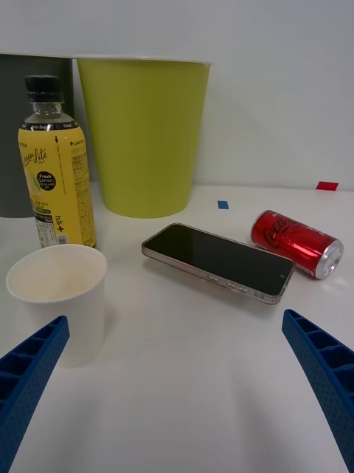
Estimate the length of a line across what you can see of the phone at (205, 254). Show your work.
Physical span ≈ 16.0 cm
Opposite edges: (154, 235), (286, 284)
Apparent span = √((286 - 154)² + (284 - 235)²) = 141 px
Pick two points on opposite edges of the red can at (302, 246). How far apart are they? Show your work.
Physical span ≈ 11.3 cm
Opposite edges: (254, 222), (337, 264)
Apparent span = √((337 - 254)² + (264 - 222)²) = 93 px
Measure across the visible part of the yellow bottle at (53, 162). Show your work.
Physical span ≈ 6.1 cm
Opposite edges: (23, 166), (86, 158)
Apparent span = √((86 - 23)² + (166 - 158)²) = 64 px
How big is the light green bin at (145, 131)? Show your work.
Physical span ≈ 22.4 cm
Opposite edges: (137, 216), (143, 60)
Apparent span = √((143 - 137)² + (216 - 60)²) = 156 px
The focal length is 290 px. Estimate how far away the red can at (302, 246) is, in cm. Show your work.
Distance = focal length · physical span / apparent span = 290 · 11.3 / 93 = 35.2 cm
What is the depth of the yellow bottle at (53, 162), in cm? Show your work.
Distance = focal length · physical span / apparent span = 290 · 6.1 / 64 = 27.6 cm
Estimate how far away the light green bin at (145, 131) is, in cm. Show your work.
Distance = focal length · physical span / apparent span = 290 · 22.4 / 156 = 41.6 cm
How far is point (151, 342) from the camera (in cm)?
26.4
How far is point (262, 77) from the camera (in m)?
0.521
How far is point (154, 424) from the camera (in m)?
0.202
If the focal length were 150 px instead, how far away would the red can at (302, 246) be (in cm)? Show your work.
Distance = focal length · physical span / apparent span = 150 · 11.3 / 93 = 18.2 cm
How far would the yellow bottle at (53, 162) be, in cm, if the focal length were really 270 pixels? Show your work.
Distance = focal length · physical span / apparent span = 270 · 6.1 / 64 = 25.7 cm
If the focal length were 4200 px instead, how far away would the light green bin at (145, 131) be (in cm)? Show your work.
Distance = focal length · physical span / apparent span = 4200 · 22.4 / 156 = 603.1 cm
